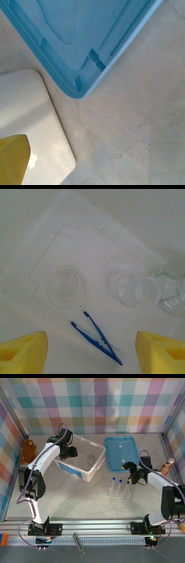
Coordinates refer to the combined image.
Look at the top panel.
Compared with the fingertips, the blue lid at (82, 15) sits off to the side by 2.3 cm to the left.
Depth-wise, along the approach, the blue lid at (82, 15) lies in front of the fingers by 9.6 cm.
